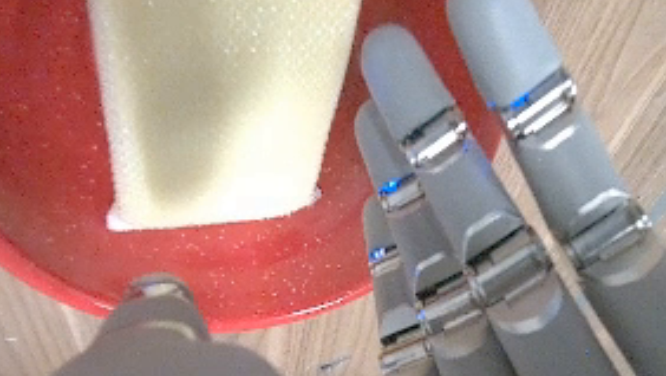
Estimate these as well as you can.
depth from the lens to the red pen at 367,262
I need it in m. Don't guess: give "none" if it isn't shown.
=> none
